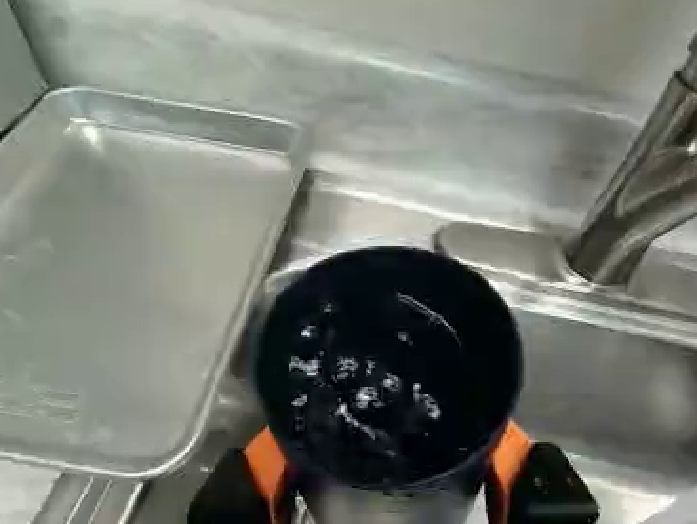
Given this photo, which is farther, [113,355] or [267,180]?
[267,180]

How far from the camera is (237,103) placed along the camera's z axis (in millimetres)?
436

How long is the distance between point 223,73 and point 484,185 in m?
0.243

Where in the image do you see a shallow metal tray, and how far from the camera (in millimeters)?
(73, 290), 324 millimeters

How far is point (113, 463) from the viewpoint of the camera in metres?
0.236

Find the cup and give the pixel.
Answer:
(387, 368)

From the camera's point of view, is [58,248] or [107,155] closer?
[58,248]

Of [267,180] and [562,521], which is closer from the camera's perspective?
[562,521]

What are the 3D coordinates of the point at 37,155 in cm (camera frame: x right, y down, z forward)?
(-24.9, -8.2, 40.4)

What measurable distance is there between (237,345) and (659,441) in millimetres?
409

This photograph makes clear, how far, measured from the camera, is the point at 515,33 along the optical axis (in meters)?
0.369

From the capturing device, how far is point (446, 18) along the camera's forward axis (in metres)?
0.375

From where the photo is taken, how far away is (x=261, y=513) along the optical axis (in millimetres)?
122

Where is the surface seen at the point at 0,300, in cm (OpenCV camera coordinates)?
(-22.5, 2.7, 31.2)

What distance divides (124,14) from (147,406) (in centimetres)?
32.1

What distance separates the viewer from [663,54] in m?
0.350

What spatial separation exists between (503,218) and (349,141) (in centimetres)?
15.5

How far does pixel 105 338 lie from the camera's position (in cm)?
30.1

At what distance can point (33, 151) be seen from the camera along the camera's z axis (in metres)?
0.405
